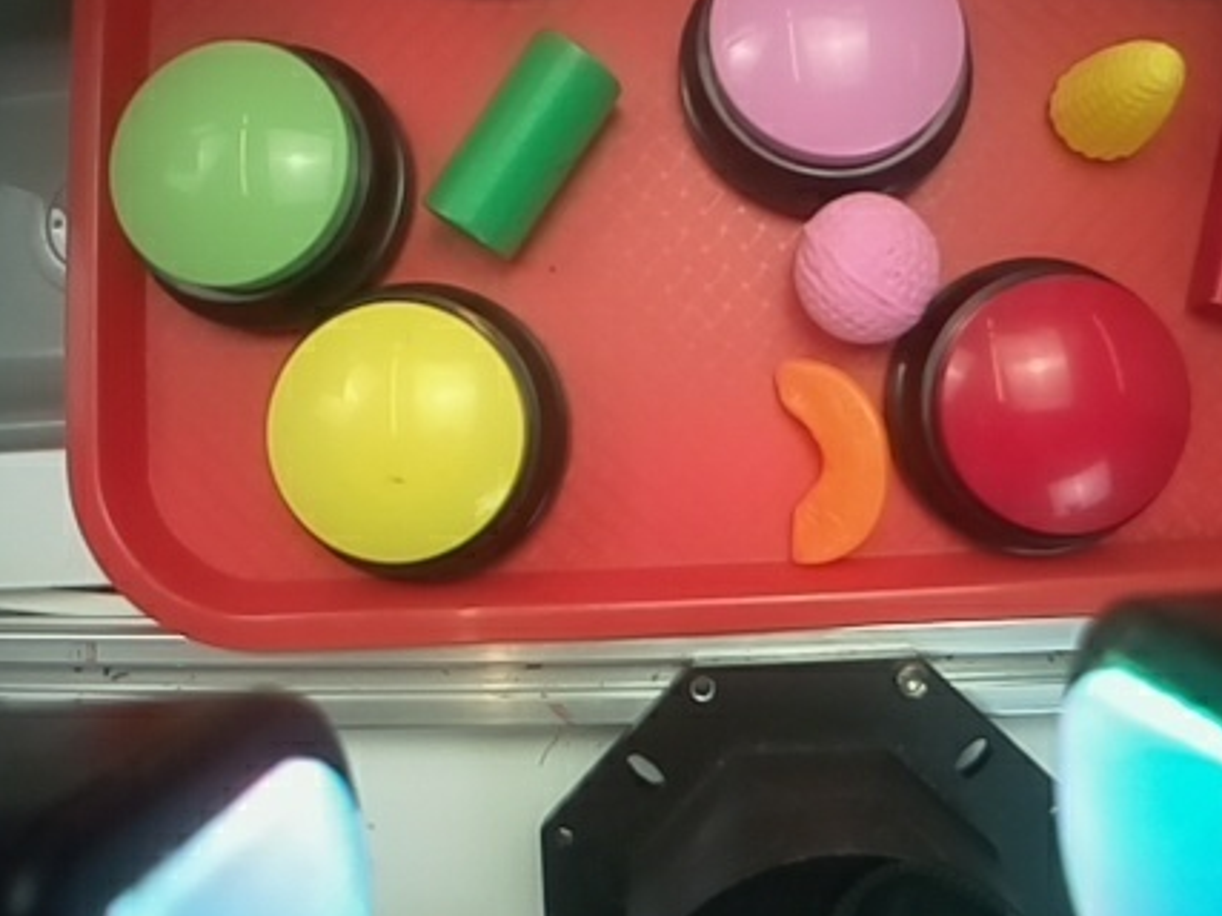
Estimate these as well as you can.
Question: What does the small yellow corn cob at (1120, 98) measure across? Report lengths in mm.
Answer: Probably around 39 mm.

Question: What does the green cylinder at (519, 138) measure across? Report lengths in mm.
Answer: Probably around 30 mm.

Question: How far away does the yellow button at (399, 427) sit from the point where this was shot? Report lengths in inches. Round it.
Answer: It's about 10 in away.

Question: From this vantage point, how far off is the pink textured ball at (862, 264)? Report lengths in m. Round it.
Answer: I'd say 0.26 m.

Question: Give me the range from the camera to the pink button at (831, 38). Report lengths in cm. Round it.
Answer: The pink button at (831, 38) sits about 26 cm away.

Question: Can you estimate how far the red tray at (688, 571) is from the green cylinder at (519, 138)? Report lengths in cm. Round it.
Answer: The distance is about 14 cm.

